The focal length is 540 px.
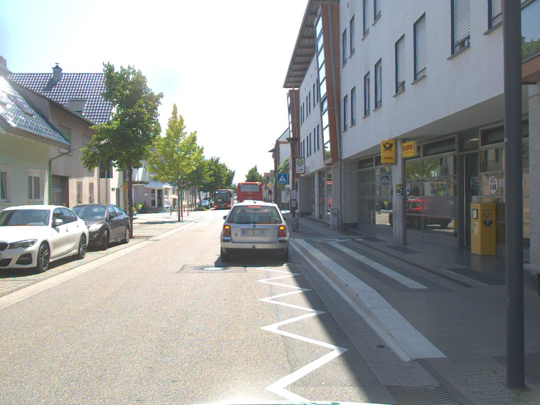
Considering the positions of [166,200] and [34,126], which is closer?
[34,126]

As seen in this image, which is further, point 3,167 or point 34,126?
point 34,126

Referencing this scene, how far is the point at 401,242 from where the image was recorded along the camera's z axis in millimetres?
16412

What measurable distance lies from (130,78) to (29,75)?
76.0 ft

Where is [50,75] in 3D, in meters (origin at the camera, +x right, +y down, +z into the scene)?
(-17.10, -9.43, 42.28)

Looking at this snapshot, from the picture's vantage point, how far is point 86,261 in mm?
14356

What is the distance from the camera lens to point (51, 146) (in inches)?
970

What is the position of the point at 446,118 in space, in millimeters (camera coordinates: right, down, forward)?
(3939, -1798, 12210)

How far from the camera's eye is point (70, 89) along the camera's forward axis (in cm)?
4092

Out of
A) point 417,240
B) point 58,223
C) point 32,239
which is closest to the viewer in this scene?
point 32,239

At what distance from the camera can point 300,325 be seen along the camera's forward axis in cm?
673

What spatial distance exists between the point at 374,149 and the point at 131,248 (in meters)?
9.30

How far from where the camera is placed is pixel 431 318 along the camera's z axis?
22.0ft

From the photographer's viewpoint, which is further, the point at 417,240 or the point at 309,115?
the point at 309,115

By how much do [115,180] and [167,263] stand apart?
95.2 feet

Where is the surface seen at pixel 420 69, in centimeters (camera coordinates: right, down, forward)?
(387, -326, 1399)

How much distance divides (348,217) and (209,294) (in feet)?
55.2

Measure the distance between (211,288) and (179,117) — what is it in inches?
1296

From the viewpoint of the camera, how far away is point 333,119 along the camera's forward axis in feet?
82.7

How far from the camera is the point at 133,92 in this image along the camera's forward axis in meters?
23.4

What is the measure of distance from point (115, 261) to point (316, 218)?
23.0 m

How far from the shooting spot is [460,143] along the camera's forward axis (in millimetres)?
14968

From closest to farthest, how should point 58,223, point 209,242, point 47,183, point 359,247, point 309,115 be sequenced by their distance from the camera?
point 58,223, point 359,247, point 209,242, point 47,183, point 309,115
